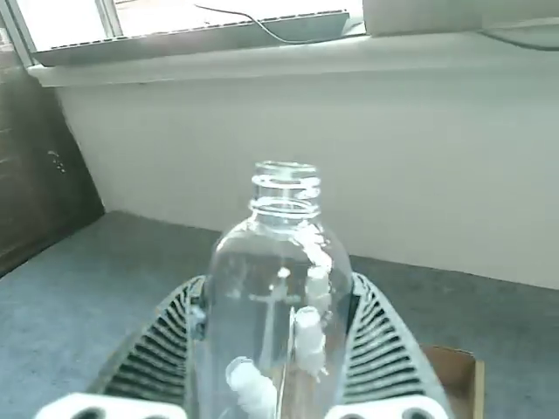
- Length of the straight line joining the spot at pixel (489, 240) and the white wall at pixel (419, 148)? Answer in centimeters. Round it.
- Looks like 13 centimeters.
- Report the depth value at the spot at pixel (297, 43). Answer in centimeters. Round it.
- Roughly 40 centimeters.
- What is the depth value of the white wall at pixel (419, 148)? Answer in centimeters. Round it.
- 42 centimeters or so.
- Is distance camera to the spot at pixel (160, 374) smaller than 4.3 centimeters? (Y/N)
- N
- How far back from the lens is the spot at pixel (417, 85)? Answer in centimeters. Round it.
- It's roughly 39 centimeters from the lens.
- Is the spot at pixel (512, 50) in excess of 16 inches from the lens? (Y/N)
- N
